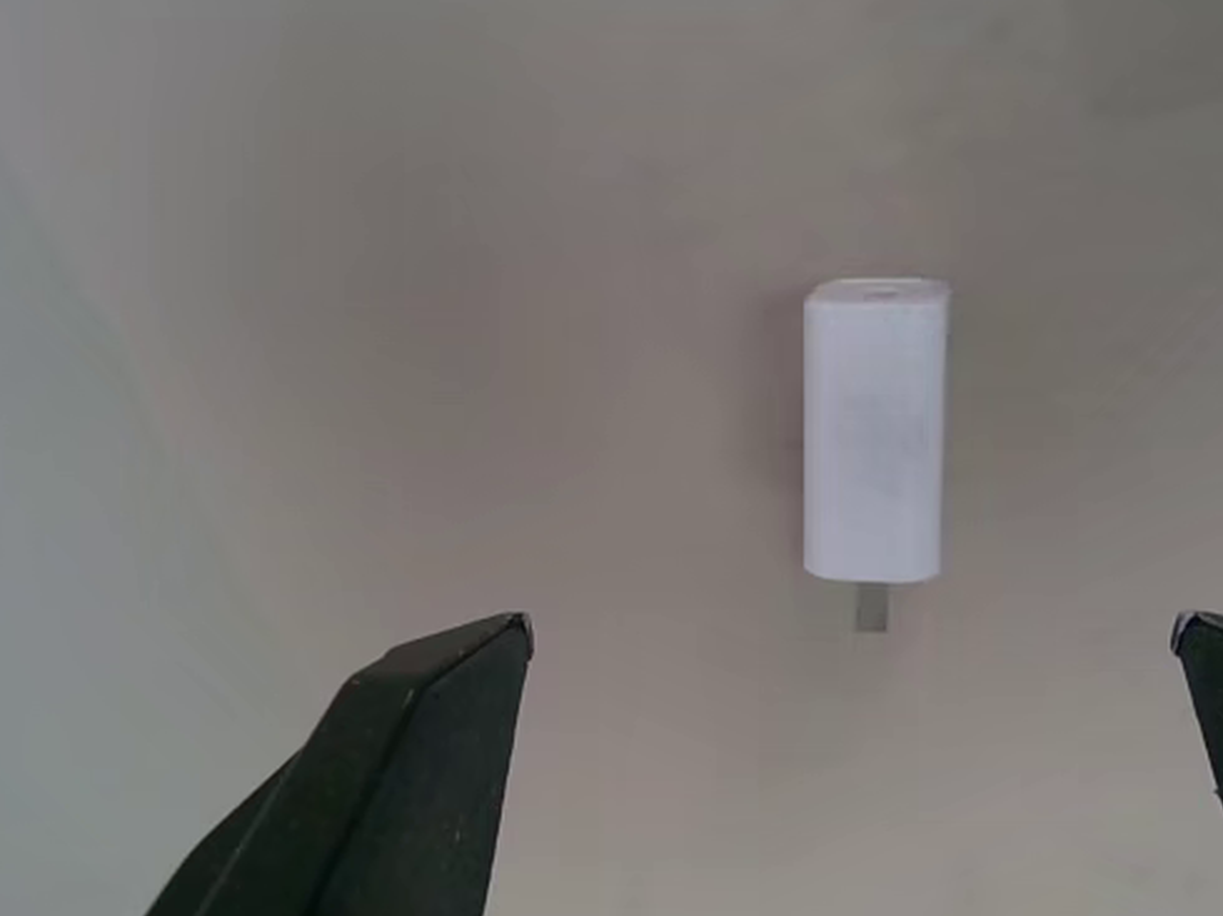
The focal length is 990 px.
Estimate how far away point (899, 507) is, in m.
0.17
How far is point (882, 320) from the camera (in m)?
0.16
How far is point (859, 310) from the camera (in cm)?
15.8
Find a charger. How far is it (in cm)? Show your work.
Position in the image: (879, 428)
Endpoints: (804, 455), (942, 455)
Apparent size = 942 - 804 = 138 px
Actual size ~ 2.3 cm
Distance = focal length * actual size / apparent size = 990 * 2.3 / 138 = 16.5 cm
